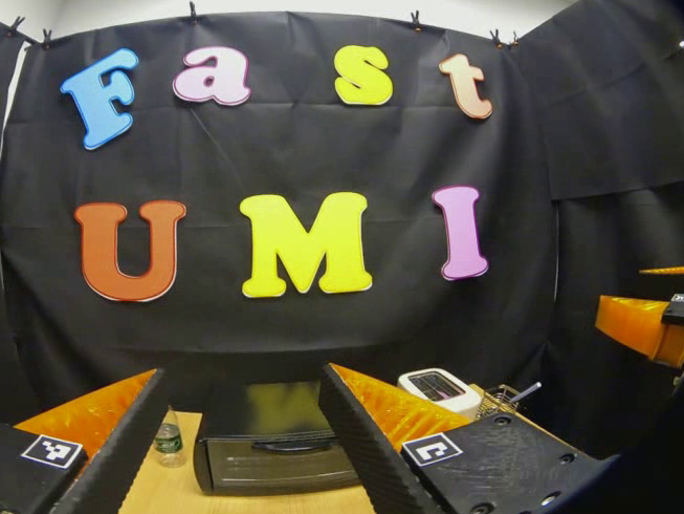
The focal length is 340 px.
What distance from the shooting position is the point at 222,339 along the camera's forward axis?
83.1cm

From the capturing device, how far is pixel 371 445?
8.9 centimetres

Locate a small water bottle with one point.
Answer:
(168, 438)

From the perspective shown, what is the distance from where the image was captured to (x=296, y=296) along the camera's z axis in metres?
0.887

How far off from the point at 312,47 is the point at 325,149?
16.07 inches

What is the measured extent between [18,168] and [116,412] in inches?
40.96

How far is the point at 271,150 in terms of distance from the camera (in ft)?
2.797

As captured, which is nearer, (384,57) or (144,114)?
(144,114)

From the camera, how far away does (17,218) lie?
60.1 cm

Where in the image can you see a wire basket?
(503, 398)

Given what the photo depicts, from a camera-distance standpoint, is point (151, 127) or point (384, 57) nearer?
point (151, 127)

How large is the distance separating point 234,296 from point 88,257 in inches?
16.96

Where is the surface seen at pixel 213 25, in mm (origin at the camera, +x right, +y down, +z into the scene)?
(-358, -854, 780)

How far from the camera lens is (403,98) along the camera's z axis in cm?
93.8

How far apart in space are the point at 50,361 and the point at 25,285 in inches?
11.18

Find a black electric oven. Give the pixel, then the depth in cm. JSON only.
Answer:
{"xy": [267, 451], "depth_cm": 41.7}

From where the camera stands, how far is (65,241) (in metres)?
0.695

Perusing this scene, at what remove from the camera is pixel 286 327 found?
87.5 centimetres

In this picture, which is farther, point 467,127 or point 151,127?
point 467,127

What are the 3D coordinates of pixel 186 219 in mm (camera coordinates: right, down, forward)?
(-401, -108, 798)
